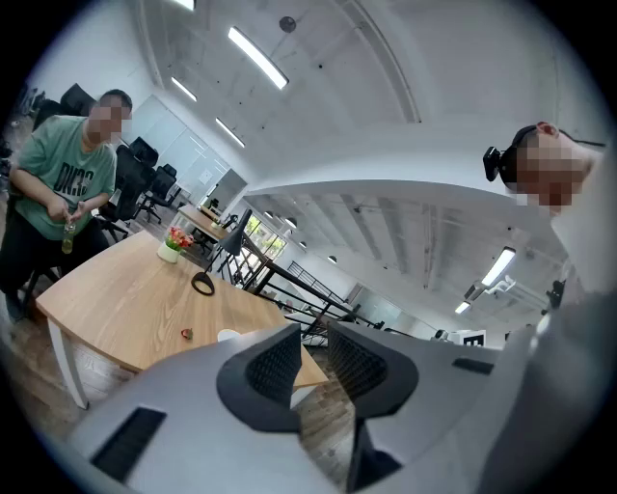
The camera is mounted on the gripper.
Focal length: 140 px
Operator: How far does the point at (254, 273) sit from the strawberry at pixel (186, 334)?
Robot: around 3.9 feet
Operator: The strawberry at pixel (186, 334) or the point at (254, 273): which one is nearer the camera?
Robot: the strawberry at pixel (186, 334)
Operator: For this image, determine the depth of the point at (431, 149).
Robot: around 3.2 feet
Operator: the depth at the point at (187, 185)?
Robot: around 12.3 feet
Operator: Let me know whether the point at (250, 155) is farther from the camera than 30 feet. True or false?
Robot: false
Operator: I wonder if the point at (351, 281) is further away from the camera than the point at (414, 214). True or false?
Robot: true
